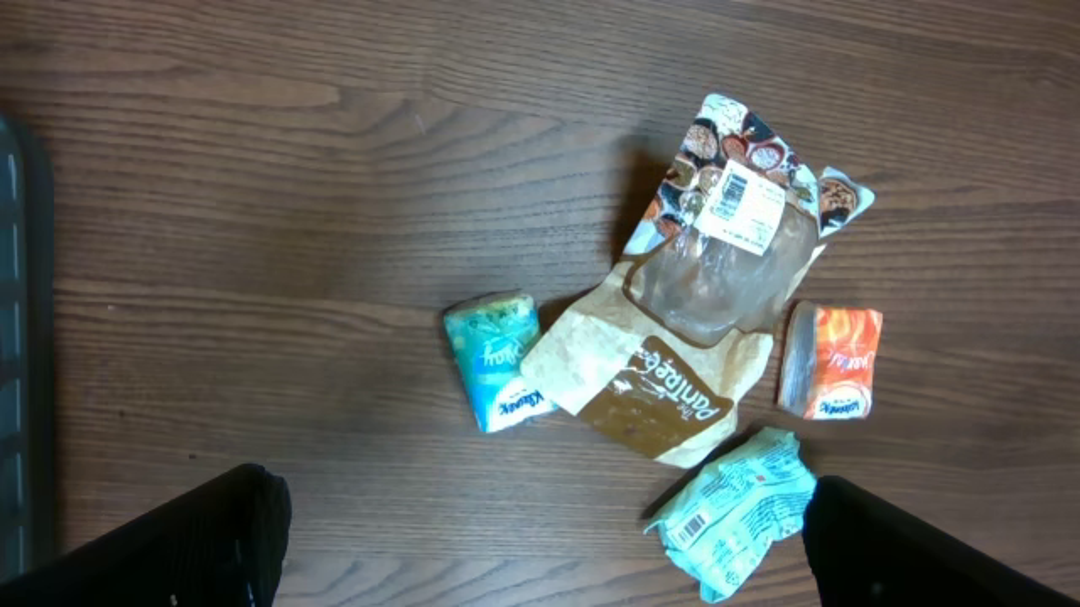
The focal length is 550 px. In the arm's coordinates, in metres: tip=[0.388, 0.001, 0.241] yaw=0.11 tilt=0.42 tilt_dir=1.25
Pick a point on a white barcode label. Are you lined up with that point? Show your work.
White barcode label: at (745, 204)
Where the gripper would land: (466, 336)
Error right in the picture ≈ 0.146 m
Error up in the picture ≈ 0.074 m
Picture right, in the arm's axes = (cos(yaw), sin(yaw)) = (cos(0.11), sin(0.11)) = (0.994, 0.110)
Picture up, in the arm's axes = (-sin(yaw), cos(yaw)) = (-0.110, 0.994)
Move = error right × picture right + error up × picture up = 0.146 × (0.994, 0.110) + 0.074 × (-0.110, 0.994) = (0.137, 0.090) m
Goal = tip + move = (0.388, 0.001) + (0.137, 0.090) = (0.525, 0.091) m
Distance to move = √(0.137² + 0.090²) = 0.164 m
Lined up (within 0.02 m)? 0.164 ≥ 0.02, so no
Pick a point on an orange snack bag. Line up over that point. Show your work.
Orange snack bag: at (834, 334)
Where the gripper would land: (466, 336)
Error right in the picture ≈ 0.234 m
Error up in the picture ≈ -0.001 m
Picture right, in the arm's axes = (cos(yaw), sin(yaw)) = (cos(0.11), sin(0.11)) = (0.994, 0.110)
Picture up, in the arm's axes = (-sin(yaw), cos(yaw)) = (-0.110, 0.994)
Move = error right × picture right + error up × picture up = 0.234 × (0.994, 0.110) + (-0.001) × (-0.110, 0.994) = (0.233, 0.025) m
Goal = tip + move = (0.388, 0.001) + (0.233, 0.025) = (0.621, 0.026) m
Distance to move = √(0.233² + 0.025²) = 0.234 m
Lined up before moving (within 0.02 m)? 0.234 ≥ 0.02, so no
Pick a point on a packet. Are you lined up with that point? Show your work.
Packet: at (736, 511)
Where the gripper would land: (466, 336)
Error right in the picture ≈ 0.177 m
Error up in the picture ≈ -0.119 m
Picture right, in the arm's axes = (cos(yaw), sin(yaw)) = (cos(0.11), sin(0.11)) = (0.994, 0.110)
Picture up, in the arm's axes = (-sin(yaw), cos(yaw)) = (-0.110, 0.994)
Move = error right × picture right + error up × picture up = 0.177 × (0.994, 0.110) + (-0.119) × (-0.110, 0.994) = (0.189, -0.099) m
Goal = tip + move = (0.388, 0.001) + (0.189, -0.099) = (0.577, -0.098) m
Distance to move = √(0.189² + (-0.099)²) = 0.213 m
Lined up (within 0.02 m)? 0.213 ≥ 0.02, so no
